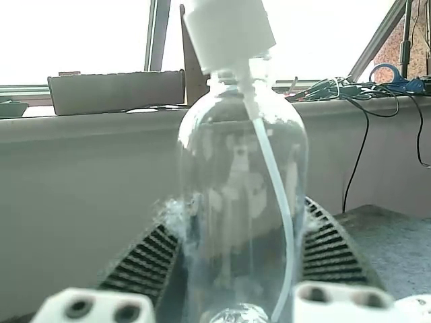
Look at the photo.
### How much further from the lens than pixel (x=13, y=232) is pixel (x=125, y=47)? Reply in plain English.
It's 40.6cm farther away.

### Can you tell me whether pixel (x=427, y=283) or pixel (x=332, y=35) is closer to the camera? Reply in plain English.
pixel (x=427, y=283)

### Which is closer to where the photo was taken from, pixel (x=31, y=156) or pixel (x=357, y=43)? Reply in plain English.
It's pixel (x=31, y=156).

